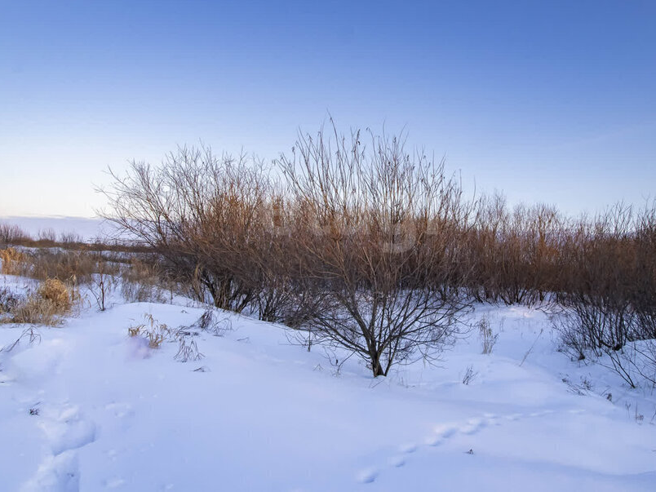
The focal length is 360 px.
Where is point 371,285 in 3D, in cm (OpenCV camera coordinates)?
(54, 47, 440)

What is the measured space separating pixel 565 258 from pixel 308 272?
1110 centimetres

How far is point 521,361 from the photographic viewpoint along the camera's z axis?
6.30 m

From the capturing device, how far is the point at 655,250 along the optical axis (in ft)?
22.1

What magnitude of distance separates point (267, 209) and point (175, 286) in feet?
11.6

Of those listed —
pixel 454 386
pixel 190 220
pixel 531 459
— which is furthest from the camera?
pixel 190 220

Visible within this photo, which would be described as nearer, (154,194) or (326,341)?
(326,341)

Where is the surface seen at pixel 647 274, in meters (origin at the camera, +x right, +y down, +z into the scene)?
(5.90, 0.52, 6.36)

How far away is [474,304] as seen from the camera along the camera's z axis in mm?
13152

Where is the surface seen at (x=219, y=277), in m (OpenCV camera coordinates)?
(-2.86, 0.82, 9.94)

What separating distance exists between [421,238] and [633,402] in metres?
3.71

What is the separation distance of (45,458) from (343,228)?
3.18 metres

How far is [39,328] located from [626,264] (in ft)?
33.5

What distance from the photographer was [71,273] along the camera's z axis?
11198 millimetres

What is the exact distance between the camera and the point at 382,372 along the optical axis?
4.68 meters

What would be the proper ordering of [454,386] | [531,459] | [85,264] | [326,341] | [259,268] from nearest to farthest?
[531,459] → [454,386] → [326,341] → [259,268] → [85,264]

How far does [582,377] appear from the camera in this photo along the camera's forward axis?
19.3 feet

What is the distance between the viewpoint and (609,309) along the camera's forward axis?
6822 millimetres

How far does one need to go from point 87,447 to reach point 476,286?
12.9 m

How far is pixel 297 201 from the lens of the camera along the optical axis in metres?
5.17

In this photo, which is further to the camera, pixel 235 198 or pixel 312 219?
pixel 235 198

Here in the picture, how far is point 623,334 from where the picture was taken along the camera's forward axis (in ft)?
22.3

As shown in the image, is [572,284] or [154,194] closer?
[572,284]
